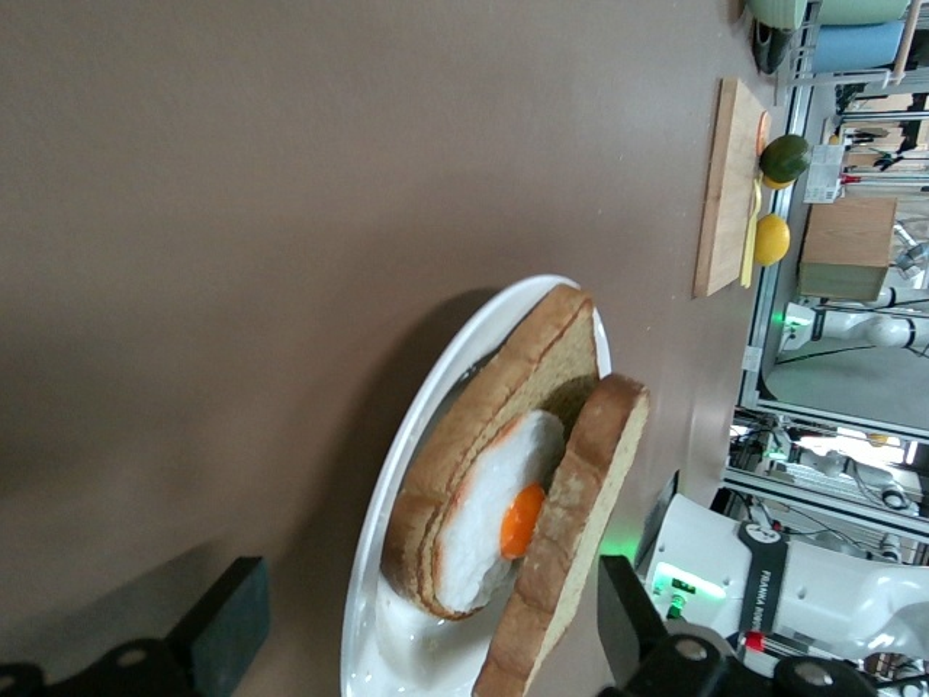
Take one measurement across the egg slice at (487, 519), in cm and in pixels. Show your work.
Actual span ≈ 8.6 cm
Endpoints: (447, 606), (539, 410)
Span in the image = √((539 - 447)² + (606 - 410)²) = 217 px
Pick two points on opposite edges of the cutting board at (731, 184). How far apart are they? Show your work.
Actual span ≈ 23.9 cm
Endpoints: (716, 291), (746, 87)
Span in the image = √((746 - 716)² + (291 - 87)²) = 206 px
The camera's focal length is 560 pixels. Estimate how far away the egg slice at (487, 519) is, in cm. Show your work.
Depth = focal length × actual span / span in the image = 560 × 8.6 / 217 = 22.2 cm
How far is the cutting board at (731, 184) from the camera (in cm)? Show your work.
Depth = focal length × actual span / span in the image = 560 × 23.9 / 206 = 65.0 cm
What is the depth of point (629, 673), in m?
0.115
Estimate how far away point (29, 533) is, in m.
0.118
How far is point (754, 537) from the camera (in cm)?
66.4
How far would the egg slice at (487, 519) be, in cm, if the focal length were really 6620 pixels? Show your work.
Depth = focal length × actual span / span in the image = 6620 × 8.6 / 217 = 262.4 cm
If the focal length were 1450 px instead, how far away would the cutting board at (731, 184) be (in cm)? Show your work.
Depth = focal length × actual span / span in the image = 1450 × 23.9 / 206 = 168.2 cm
